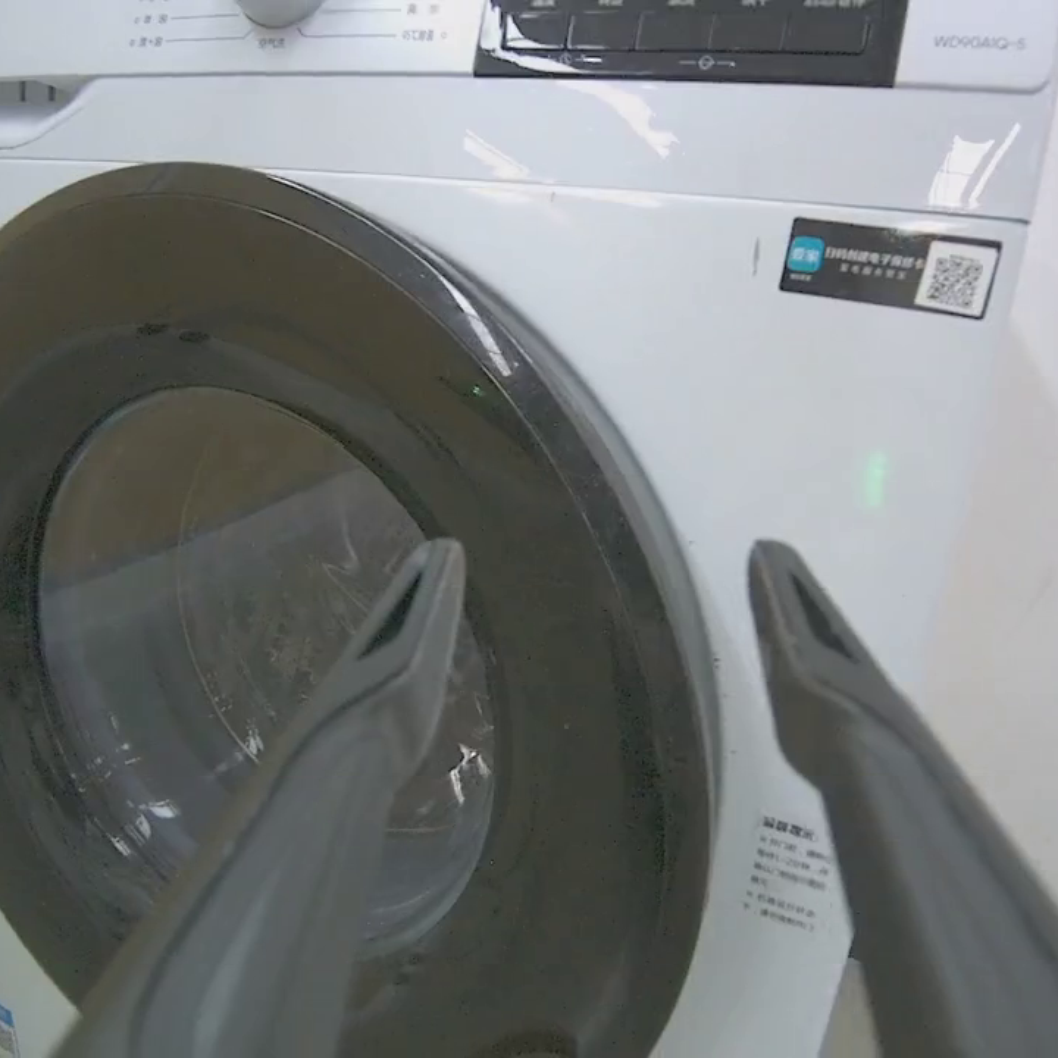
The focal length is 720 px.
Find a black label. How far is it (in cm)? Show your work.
Position in the image: (894, 268)
Endpoints: (787, 251), (992, 281)
Span in the image = √((992 - 787)² + (281 - 251)²) = 207 px
Physical span ≈ 6.5 cm
Distance from the camera = focal length × physical span / span in the image = 720 × 6.5 / 207 = 22.6 cm
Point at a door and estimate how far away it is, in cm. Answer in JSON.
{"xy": [213, 588], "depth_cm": 42.4}
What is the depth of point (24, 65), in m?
0.326
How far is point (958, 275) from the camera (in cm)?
22.7
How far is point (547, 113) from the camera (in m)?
0.253
